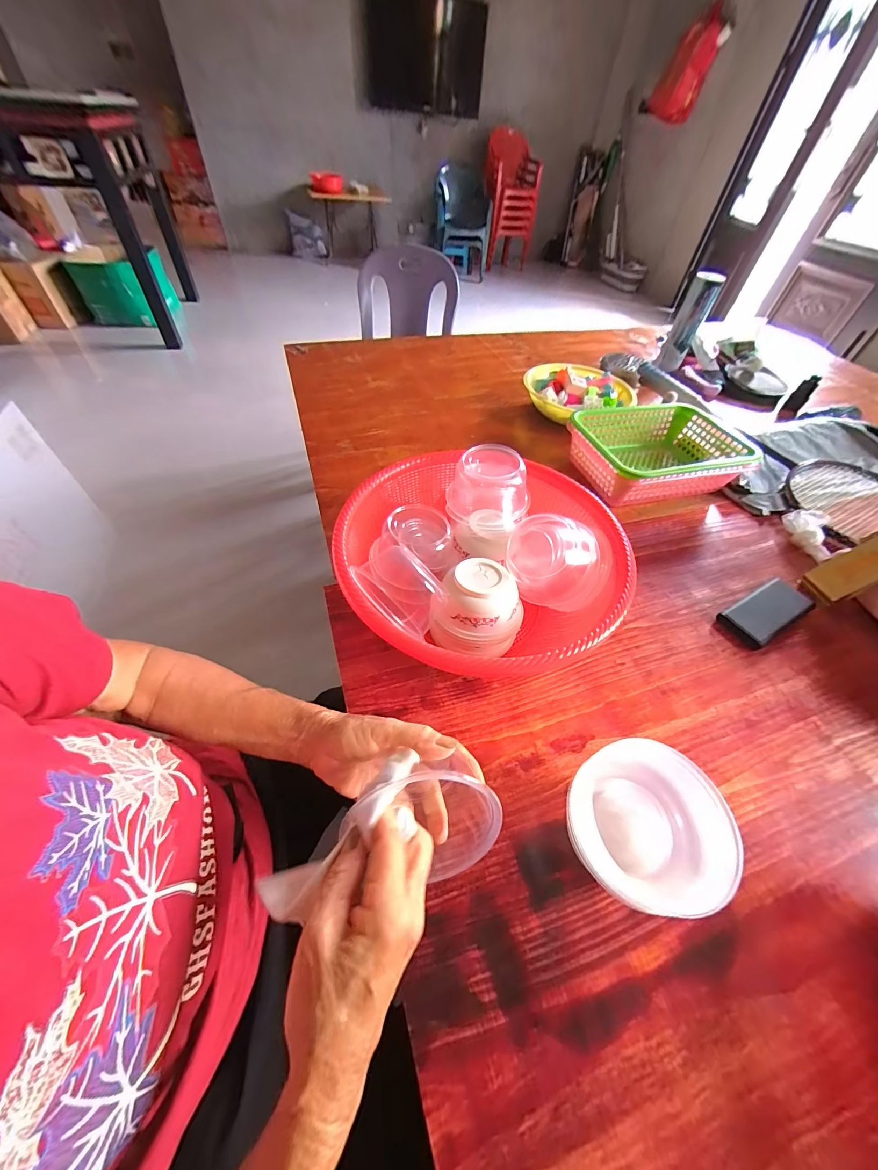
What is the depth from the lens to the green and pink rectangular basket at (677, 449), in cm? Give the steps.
Opposite edges: (571, 462), (759, 448)
Actual size across the view: about 36.6 cm
Size in the image = sqrt((759 - 571)^2 + (462 - 448)^2) = 189 px
Focal length: about 380 px
Distance from the camera = focal length * actual size / size in the image = 380 * 36.6 / 189 = 73.6 cm
